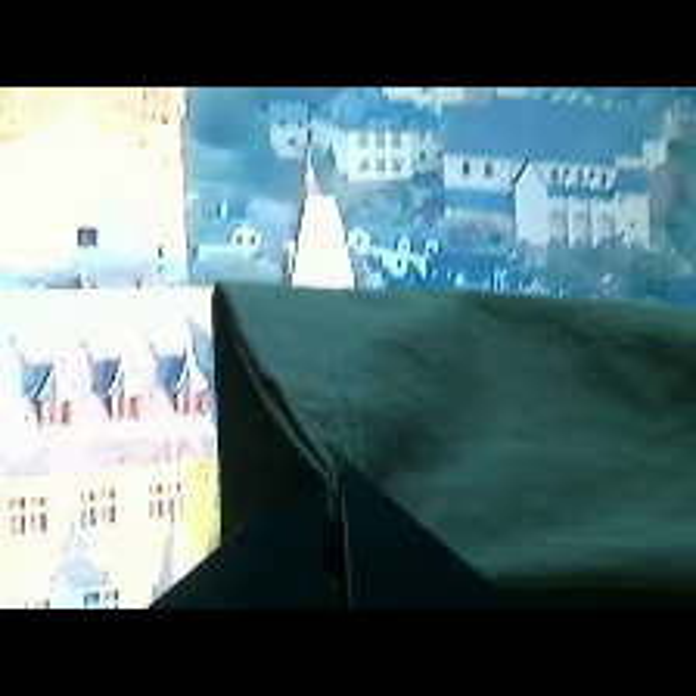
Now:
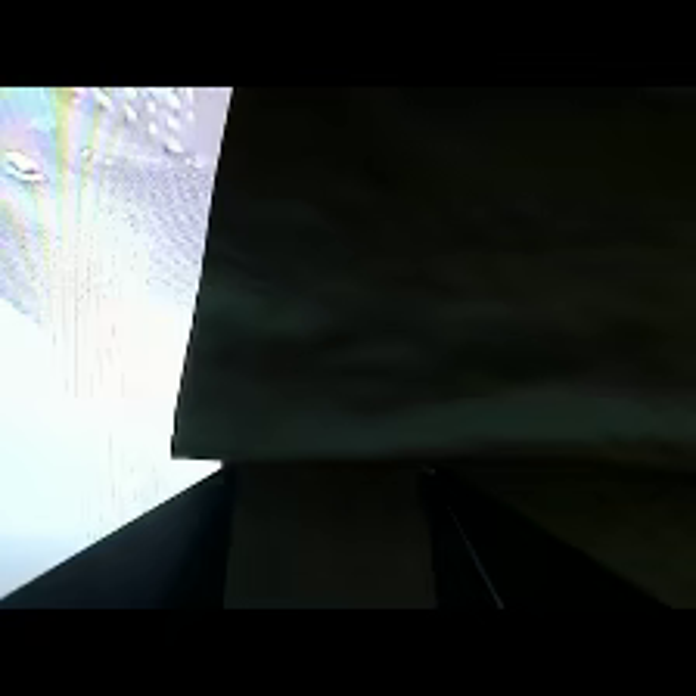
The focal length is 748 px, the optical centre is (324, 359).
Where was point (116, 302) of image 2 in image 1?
[145, 566]
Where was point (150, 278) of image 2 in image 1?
[176, 543]
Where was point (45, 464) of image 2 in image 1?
out of view
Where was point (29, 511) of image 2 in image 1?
out of view
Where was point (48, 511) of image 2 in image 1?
out of view
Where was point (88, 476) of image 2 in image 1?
out of view
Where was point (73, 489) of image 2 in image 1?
out of view
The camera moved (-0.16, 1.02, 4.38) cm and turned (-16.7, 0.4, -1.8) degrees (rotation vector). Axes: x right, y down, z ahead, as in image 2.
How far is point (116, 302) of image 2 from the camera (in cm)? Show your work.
Match in image 1: (145, 566)
Lens distortion: small
Corrected for the turn = (145, 566) rotated by (16.7, -0.4, 1.8) degrees = (143, 338)
Parallax in y = 338 − 302 = 36 px
Pixels from centre = 338 − 359 = -21 px
Depth = (focal length × move down − pixels from centre × move ahead) / parallax = (748 × 1.02 − (-21) × 4.38) / 36 = (762.96 − (-91.98)) / 36 = 854.94 / 36 = 23.7 cm
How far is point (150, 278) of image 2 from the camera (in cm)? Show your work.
Match in image 1: (176, 543)
Lens distortion: small
Corrected for the turn = (176, 543) rotated by (16.7, -0.4, 1.8) degrees = (172, 317)
Parallax in y = 317 − 278 = 39 px
Pixels from centre = 317 − 359 = -42 px
Depth = (focal length × move down − pixels from centre × move ahead) / parallax = (748 × 1.02 − (-42) × 4.38) / 39 = (762.96 − (-183.96)) / 39 = 946.92 / 39 = 24.3 cm
